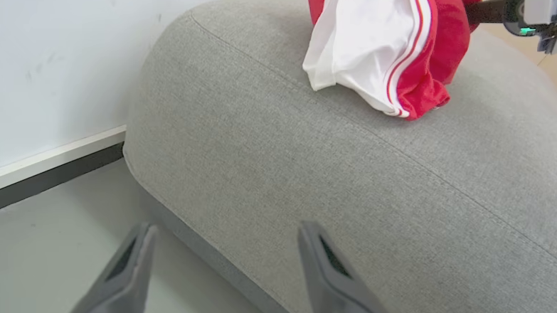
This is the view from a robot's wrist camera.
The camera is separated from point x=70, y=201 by 0.49 m.
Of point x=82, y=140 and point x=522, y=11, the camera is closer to point x=522, y=11.
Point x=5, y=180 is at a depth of 0.41 m.
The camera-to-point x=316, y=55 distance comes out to 0.33 m.
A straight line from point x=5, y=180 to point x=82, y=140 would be 0.13 m long.
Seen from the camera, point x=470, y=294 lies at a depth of 0.30 m.
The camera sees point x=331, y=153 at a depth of 0.33 m.
